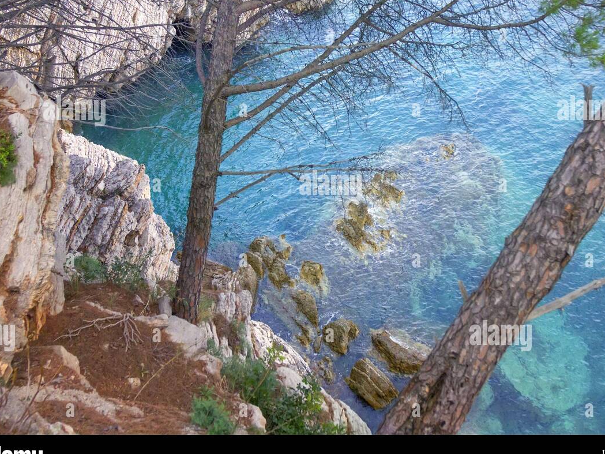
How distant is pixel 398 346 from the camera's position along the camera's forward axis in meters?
14.4

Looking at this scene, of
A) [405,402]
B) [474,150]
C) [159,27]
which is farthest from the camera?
[159,27]

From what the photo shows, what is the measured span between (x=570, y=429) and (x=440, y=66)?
15.3 metres

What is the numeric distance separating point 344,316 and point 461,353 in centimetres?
1080

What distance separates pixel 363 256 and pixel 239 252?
4206 millimetres

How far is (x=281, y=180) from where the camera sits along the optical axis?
854 inches

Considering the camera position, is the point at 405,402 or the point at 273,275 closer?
the point at 405,402

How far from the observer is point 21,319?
6.36 meters

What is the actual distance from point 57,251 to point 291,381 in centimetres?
409

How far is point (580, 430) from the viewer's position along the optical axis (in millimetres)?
12575

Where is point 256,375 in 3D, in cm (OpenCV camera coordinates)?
(-64, 211, 757)

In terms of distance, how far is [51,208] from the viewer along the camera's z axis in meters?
6.84

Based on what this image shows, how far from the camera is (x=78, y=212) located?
11.7 meters

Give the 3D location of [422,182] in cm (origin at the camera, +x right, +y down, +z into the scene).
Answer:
(452, -167, 1954)

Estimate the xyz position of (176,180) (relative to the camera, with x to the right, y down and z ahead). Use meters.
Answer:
(-4.93, -1.82, 20.86)

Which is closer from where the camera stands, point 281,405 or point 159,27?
point 281,405

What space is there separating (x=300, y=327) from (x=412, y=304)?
3530 millimetres

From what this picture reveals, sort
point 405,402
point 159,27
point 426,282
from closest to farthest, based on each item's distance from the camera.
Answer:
point 405,402 < point 426,282 < point 159,27

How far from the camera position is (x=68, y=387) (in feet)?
19.0

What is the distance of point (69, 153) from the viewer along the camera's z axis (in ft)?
47.3

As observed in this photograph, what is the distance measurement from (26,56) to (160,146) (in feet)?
19.0

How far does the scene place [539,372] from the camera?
45.7 ft
